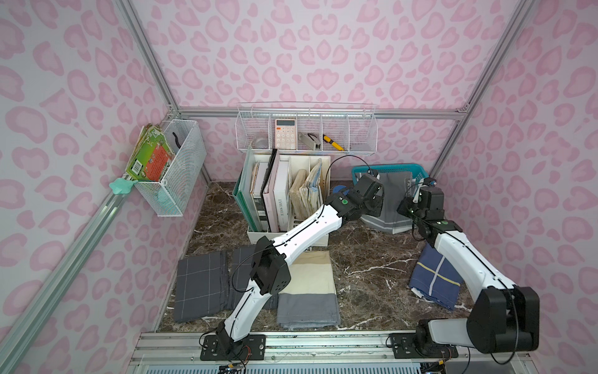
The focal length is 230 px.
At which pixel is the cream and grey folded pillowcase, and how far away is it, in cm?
(310, 301), 83.0 cm
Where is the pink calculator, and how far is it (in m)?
(286, 137), 0.966 m
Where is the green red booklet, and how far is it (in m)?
(152, 155), 0.748 m
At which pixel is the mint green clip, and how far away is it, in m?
(119, 187), 0.632 m
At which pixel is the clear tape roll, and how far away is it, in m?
(262, 144), 1.000 m
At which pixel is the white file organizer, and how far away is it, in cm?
(288, 188), 93.3 cm
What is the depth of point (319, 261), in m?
0.928
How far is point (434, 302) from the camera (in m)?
0.830
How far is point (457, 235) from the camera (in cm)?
57.5
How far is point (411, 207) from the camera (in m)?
0.757
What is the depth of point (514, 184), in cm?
78.6
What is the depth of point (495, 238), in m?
0.871
